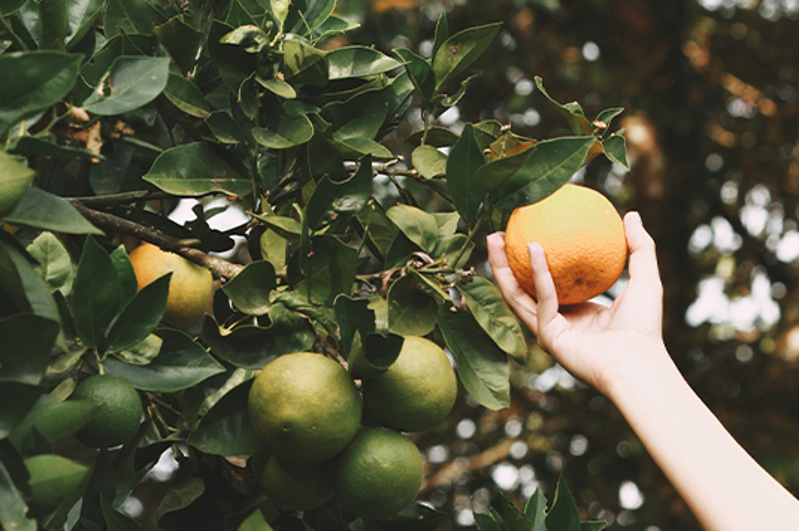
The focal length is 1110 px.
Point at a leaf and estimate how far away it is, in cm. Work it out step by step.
Location: (169, 366)
Edges: (106, 372), (214, 360)
Size in the image = √((214 - 106)² + (372 - 360)²) = 109 px
True size ≈ 6.6 cm
Depth = focal length · true size / size in the image = 1110 · 6.6 / 109 = 67.2 cm
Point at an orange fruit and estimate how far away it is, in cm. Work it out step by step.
Location: (569, 242)
Edges: (508, 225), (626, 258)
Size in the image = √((626 - 508)² + (258 - 225)²) = 123 px
True size ≈ 8.9 cm
Depth = focal length · true size / size in the image = 1110 · 8.9 / 123 = 80.3 cm
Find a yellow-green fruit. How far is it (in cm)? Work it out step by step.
Location: (305, 407)
Edges: (257, 376), (351, 439)
Size in the image = √((351 - 257)² + (439 - 376)²) = 113 px
True size ≈ 6.8 cm
Depth = focal length · true size / size in the image = 1110 · 6.8 / 113 = 66.8 cm
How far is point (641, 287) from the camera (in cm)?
88.6
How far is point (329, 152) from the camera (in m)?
0.749
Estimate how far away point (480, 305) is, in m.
0.769
